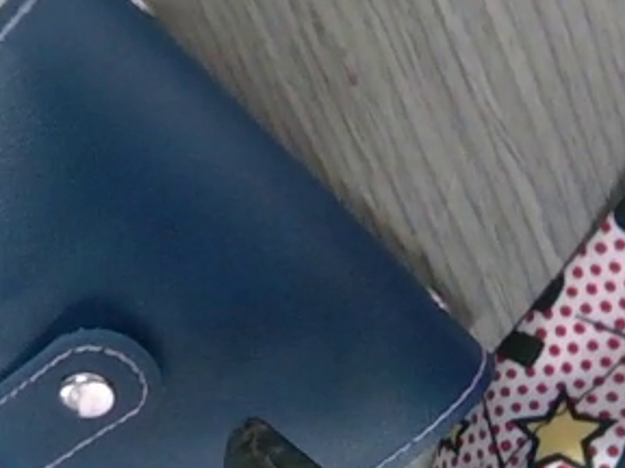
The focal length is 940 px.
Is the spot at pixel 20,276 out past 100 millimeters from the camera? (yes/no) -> Yes.
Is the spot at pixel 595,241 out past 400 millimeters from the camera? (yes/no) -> No.
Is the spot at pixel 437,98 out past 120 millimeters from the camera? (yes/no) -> Yes.
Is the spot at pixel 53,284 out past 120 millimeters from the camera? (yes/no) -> Yes.
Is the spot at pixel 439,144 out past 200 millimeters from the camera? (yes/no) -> No.
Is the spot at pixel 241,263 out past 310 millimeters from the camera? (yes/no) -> No.
